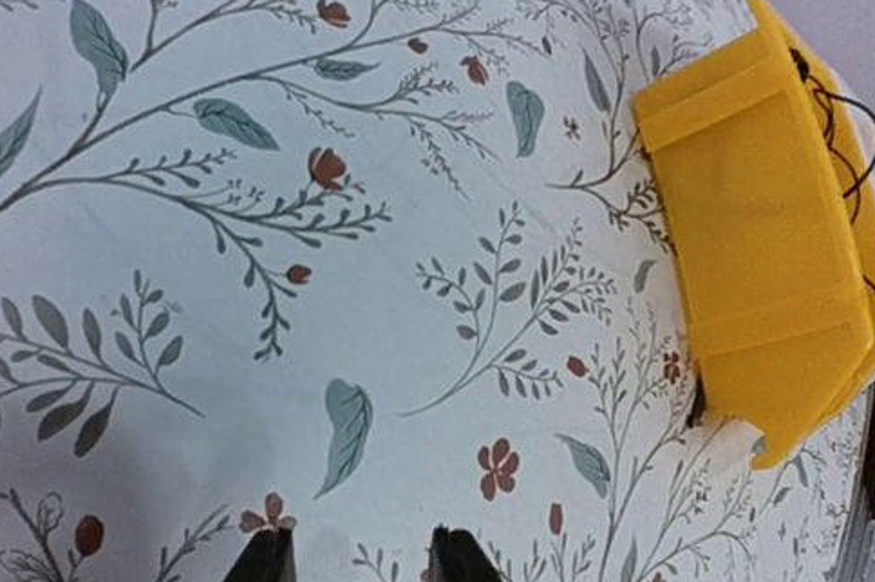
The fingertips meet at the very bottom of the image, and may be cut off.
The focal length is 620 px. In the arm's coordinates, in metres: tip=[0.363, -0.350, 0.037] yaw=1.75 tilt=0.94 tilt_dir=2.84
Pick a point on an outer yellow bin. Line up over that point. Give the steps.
Outer yellow bin: at (774, 291)
Where the gripper would land: (273, 532)
Gap right in the picture ≈ 0.174 m
Gap up in the picture ≈ 0.067 m
Picture right, in the arm's axes = (cos(yaw), sin(yaw)) = (cos(1.75), sin(1.75)) = (-0.178, 0.984)
Picture up, in the arm's axes = (-sin(yaw), cos(yaw)) = (-0.984, -0.178)
Move = gap right × picture right + gap up × picture up = 0.174 × (-0.178, 0.984) + 0.067 × (-0.984, -0.178) = (-0.097, 0.159) m
Target = tip + move = (0.363, -0.350) + (-0.097, 0.159) = (0.266, -0.191) m
Length of the move = √((-0.097)² + 0.159²) = 0.186 m
Lined up before moving (within 0.02 m)? 0.186 ≥ 0.02, so no
